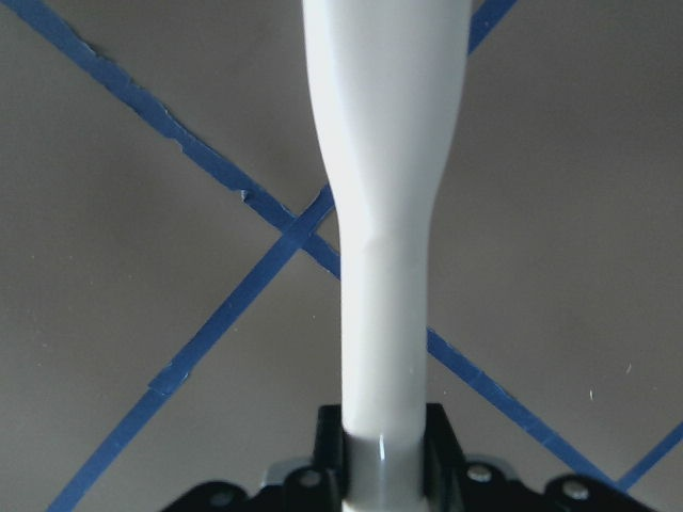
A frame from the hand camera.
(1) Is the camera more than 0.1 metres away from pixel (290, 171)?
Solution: yes
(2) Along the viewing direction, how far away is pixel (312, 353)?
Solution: ~0.24 metres
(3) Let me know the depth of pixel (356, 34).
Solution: ~0.12 metres
